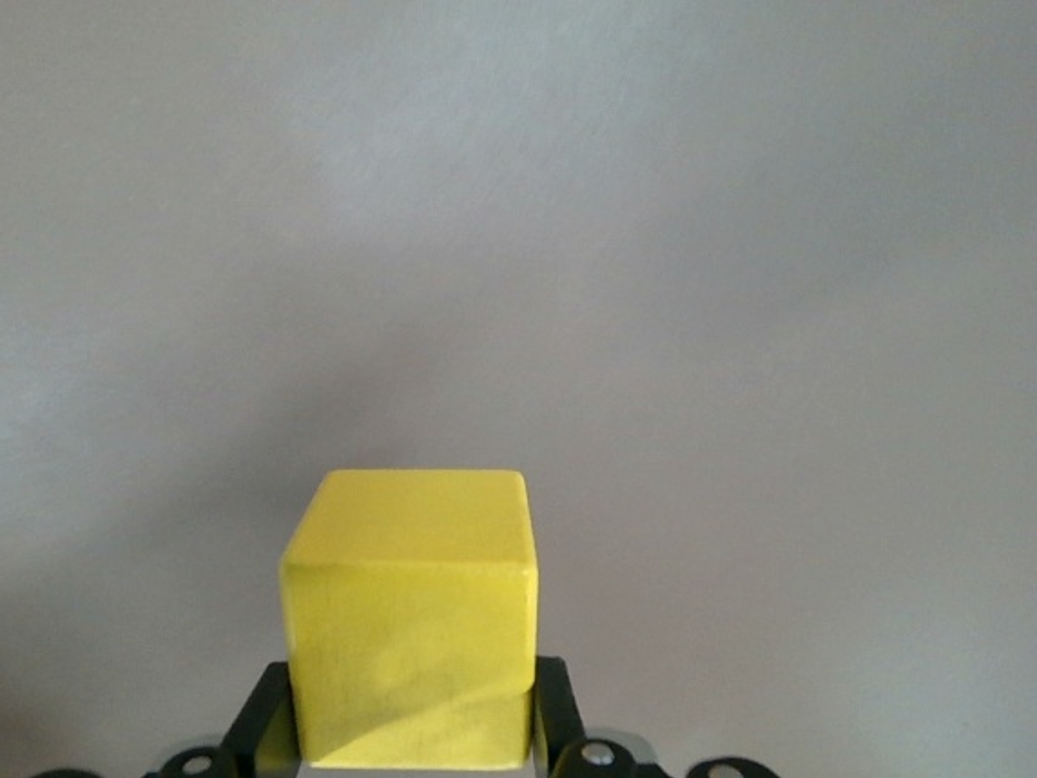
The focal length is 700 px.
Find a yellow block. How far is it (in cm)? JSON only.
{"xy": [410, 566], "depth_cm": 12.7}
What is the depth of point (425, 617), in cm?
13.0
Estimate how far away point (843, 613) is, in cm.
39.1
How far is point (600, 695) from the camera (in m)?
0.397
